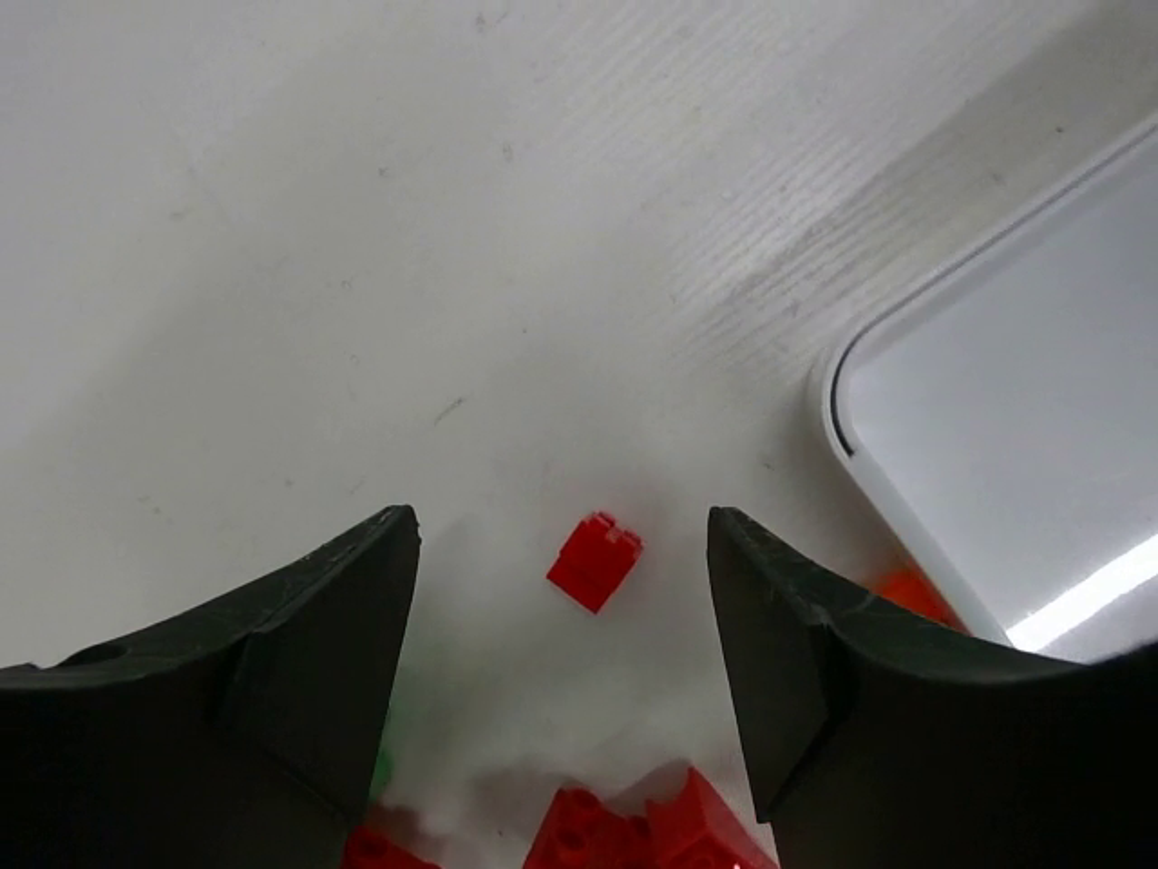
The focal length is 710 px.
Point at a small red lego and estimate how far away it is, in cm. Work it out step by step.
Pixel: (601, 551)
Endpoints: (568, 595), (619, 527)
Apparent size = √((619 - 568)² + (595 - 527)²) = 85 px
True size ≈ 2.1 cm
Depth = focal length · true size / apparent size = 710 · 2.1 / 85 = 17.5 cm
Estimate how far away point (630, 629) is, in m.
0.18
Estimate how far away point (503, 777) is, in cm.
18.8
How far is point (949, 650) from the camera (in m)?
0.07
